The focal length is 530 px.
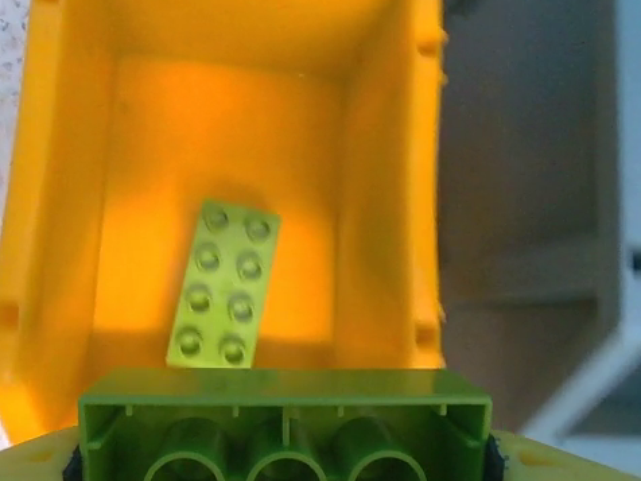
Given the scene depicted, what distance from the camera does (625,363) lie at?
12.9 cm

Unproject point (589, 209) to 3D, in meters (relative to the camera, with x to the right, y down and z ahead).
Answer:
(0.068, -0.008, 0.139)

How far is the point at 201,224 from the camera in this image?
0.644 feet

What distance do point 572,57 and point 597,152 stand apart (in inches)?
1.31

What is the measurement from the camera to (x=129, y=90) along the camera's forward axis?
215 mm

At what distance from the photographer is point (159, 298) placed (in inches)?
8.07

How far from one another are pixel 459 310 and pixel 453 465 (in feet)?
0.418

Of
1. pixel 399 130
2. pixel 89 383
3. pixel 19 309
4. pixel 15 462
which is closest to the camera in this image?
pixel 15 462

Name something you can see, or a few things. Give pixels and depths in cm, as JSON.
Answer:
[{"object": "flat green brick", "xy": [224, 282], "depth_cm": 19.4}, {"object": "yellow bin", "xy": [49, 214], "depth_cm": 13.8}, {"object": "lime green brick", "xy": [284, 464], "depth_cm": 7.9}]

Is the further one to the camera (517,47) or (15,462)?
(517,47)

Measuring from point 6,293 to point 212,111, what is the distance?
0.124 meters

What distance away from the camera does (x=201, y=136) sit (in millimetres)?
220

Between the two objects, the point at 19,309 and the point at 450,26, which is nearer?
the point at 19,309

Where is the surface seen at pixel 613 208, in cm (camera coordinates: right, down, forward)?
(6.9, -0.7, 12.9)

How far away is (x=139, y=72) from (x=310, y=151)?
7.9 cm

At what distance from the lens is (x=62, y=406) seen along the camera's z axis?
16.0cm

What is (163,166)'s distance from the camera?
214 mm

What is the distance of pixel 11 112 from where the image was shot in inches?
8.13
